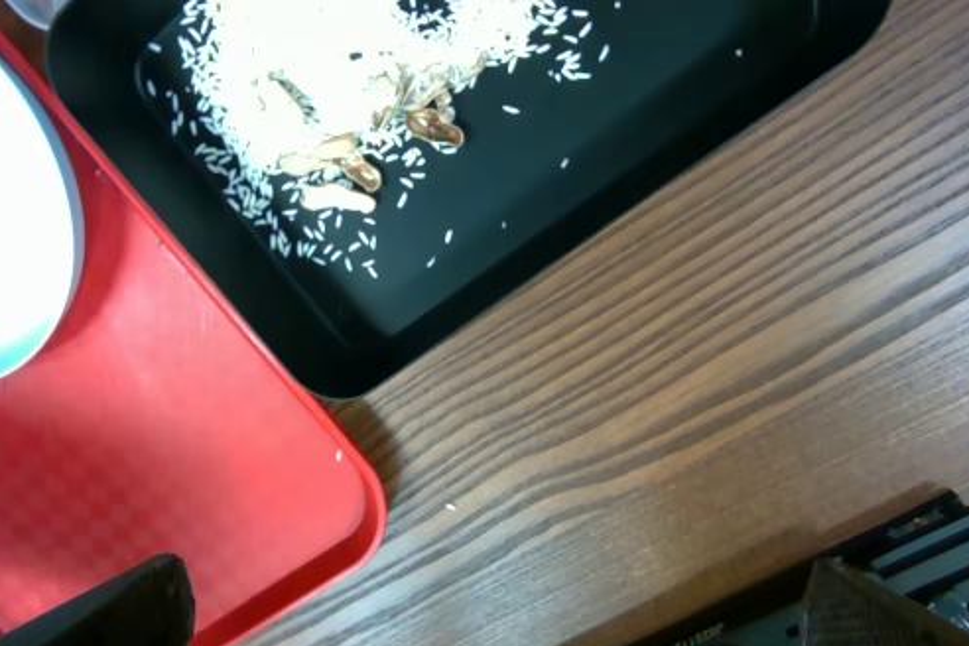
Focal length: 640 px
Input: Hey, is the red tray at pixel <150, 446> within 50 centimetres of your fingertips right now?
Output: Yes
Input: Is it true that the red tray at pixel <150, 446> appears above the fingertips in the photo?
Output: Yes
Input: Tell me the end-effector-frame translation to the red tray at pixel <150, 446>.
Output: Left by 18.8 centimetres, down by 11.7 centimetres, forward by 21.8 centimetres
